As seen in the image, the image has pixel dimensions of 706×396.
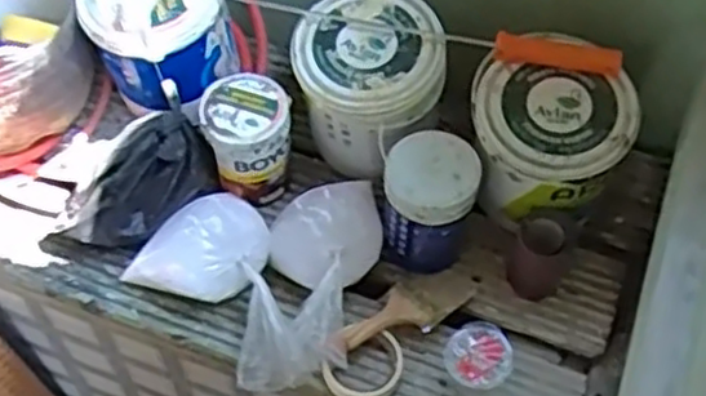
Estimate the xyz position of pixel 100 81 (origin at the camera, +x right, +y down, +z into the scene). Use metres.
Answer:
(-0.361, -0.166, 1.275)

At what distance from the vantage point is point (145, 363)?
3.940 feet

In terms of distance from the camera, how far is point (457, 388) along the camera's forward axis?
1067 mm

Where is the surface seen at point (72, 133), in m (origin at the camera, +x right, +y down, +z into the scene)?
(-0.386, -0.089, 1.229)

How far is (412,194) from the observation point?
102.6cm

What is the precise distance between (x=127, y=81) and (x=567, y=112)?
1.924 feet

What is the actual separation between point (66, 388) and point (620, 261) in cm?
88.1

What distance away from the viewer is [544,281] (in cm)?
113.9

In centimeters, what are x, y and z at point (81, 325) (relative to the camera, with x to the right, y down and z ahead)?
(-35.2, 16.6, 115.6)

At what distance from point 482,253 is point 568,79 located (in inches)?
10.21

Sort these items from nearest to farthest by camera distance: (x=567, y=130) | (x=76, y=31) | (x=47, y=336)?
1. (x=567, y=130)
2. (x=76, y=31)
3. (x=47, y=336)

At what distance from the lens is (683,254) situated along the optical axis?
0.87 meters

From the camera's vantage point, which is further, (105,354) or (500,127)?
(105,354)

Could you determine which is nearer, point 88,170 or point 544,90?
point 544,90

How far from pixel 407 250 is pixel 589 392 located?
0.28 m

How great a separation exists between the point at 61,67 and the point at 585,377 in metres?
0.74

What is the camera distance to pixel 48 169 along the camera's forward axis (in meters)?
1.20

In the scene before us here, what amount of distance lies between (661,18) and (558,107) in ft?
0.53

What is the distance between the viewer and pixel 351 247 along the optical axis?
106.8cm

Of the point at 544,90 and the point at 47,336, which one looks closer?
the point at 544,90

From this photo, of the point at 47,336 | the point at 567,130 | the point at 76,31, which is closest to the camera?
the point at 567,130

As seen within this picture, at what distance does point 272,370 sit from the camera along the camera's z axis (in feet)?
3.44

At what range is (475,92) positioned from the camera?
3.438ft
